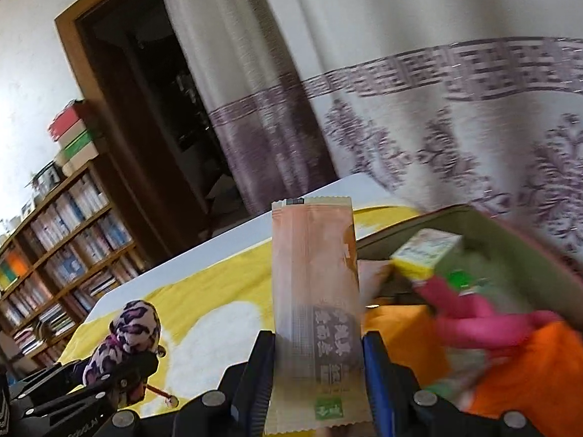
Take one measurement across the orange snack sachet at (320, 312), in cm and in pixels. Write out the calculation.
Actual size ≈ 3.5 cm
Edges: (274, 316), (363, 310)
Size in pixels = sqrt((363 - 274)^2 + (316 - 310)^2) = 89 px
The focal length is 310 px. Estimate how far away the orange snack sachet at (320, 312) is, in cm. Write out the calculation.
Depth = focal length * actual size / size in pixels = 310 * 3.5 / 89 = 12.2 cm
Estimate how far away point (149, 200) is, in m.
1.567
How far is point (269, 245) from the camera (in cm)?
50.6
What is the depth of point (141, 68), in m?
2.361
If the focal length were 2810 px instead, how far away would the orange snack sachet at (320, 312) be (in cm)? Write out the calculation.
Depth = focal length * actual size / size in pixels = 2810 * 3.5 / 89 = 110.5 cm
